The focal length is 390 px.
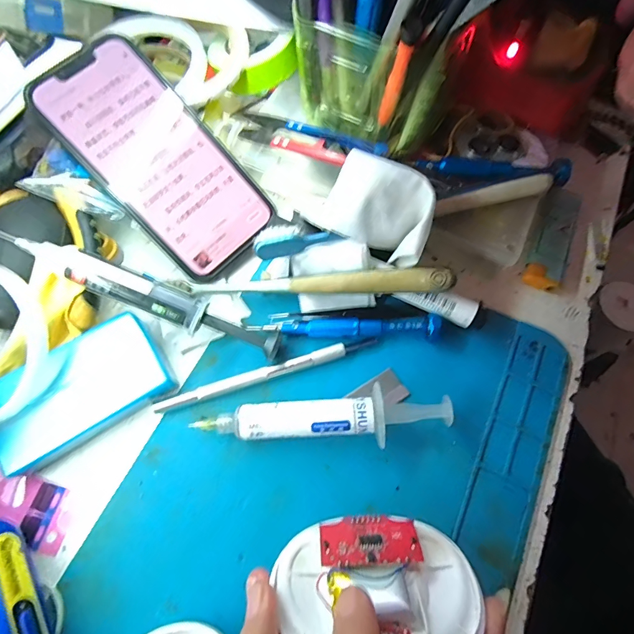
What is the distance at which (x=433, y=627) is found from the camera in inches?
5.83

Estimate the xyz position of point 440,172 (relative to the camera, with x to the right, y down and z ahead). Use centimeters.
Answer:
(7.8, -9.1, 24.8)

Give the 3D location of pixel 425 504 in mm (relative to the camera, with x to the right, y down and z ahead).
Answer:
(56, 97, 203)

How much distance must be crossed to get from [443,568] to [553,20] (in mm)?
346

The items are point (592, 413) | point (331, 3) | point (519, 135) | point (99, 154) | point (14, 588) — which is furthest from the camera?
point (592, 413)

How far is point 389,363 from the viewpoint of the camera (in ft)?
0.76

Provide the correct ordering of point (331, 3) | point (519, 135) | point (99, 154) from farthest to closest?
point (519, 135) > point (99, 154) > point (331, 3)

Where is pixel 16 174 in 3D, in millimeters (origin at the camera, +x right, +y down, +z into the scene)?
(-184, -87, 240)

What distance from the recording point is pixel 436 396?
0.23m

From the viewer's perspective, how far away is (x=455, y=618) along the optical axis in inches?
5.94

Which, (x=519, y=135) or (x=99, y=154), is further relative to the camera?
(x=519, y=135)

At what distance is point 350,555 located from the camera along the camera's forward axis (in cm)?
16.7

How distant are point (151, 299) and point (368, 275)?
119 mm

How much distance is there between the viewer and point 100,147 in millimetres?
231

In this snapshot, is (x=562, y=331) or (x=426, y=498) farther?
(x=562, y=331)

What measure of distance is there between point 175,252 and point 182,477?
0.13 metres

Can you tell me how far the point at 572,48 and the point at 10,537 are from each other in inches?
16.51

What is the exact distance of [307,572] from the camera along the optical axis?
16.8cm

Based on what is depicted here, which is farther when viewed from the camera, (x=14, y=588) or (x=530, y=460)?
(x=530, y=460)

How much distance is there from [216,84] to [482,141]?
183 mm

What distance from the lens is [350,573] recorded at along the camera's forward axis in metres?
0.16

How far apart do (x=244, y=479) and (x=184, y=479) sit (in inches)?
1.27

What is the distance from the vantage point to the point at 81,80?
228 millimetres
